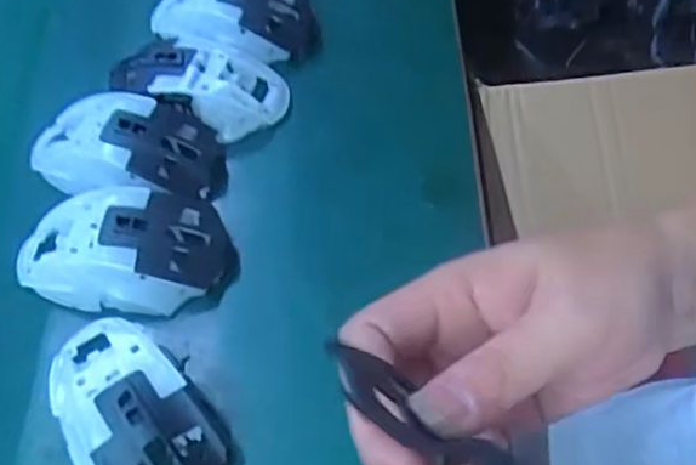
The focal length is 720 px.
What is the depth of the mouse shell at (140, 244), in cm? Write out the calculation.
Endpoints: (20, 248), (237, 262)
Physical span ≈ 12.4 cm
Span in pixels = √((237 − 20)² + (262 − 248)²) = 217 px
Distance from the camera = focal length × physical span / span in pixels = 720 × 12.4 / 217 = 41.1 cm
